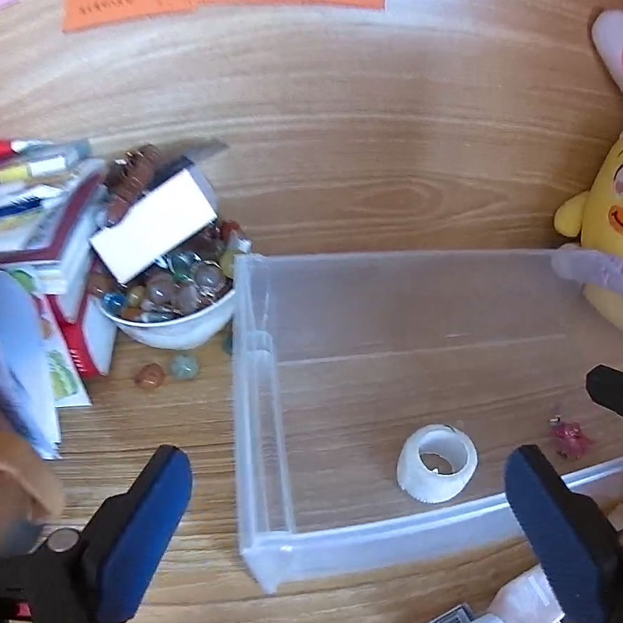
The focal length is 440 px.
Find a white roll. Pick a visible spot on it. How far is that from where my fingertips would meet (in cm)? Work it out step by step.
Where the fingertips would meet: at (348, 446), depth ≈ 13.1 cm
White roll: at (425, 483), depth ≈ 20.4 cm
Ahead = object depth - fingertip depth = 20.4 - 13.1 = 7.3 cm
Right of the fingertips ≈ 3.8 cm
Down from the fingertips ≈ 4.0 cm
Distance = sqrt(ahead^2 + right^2 + down^2) = sqrt(7.3^2 + 3.8^2 + 4.0^2) = 9.2 cm
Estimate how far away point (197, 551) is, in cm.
19.0
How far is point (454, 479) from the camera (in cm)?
20.0
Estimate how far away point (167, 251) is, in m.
0.26
